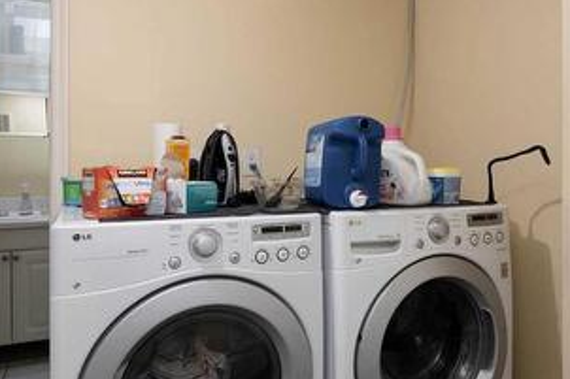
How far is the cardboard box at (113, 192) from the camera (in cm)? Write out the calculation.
Edge pixels: (81, 188), (152, 188)
Actual size ≈ 18.6 cm
Size in pixels = 152 − 81 = 71 px
Focal length ≈ 490 px
Distance = focal length × actual size / size in pixels = 490 × 18.6 / 71 = 128.4 cm
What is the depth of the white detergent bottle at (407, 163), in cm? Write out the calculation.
Edge pixels: (396, 126), (396, 205)
Actual size ≈ 26.5 cm
Size in pixels = 205 − 126 = 79 px
Distance = focal length × actual size / size in pixels = 490 × 26.5 / 79 = 164.4 cm
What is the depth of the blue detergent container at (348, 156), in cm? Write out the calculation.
Edge pixels: (344, 116), (344, 209)
Actual size ≈ 28.6 cm
Size in pixels = 209 − 116 = 93 px
Distance = focal length × actual size / size in pixels = 490 × 28.6 / 93 = 150.7 cm
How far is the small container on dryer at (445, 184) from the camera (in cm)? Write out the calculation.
Edge pixels: (445, 167), (445, 204)
Actual size ≈ 12.5 cm
Size in pixels = 204 − 167 = 37 px
Distance = focal length × actual size / size in pixels = 490 × 12.5 / 37 = 165.5 cm
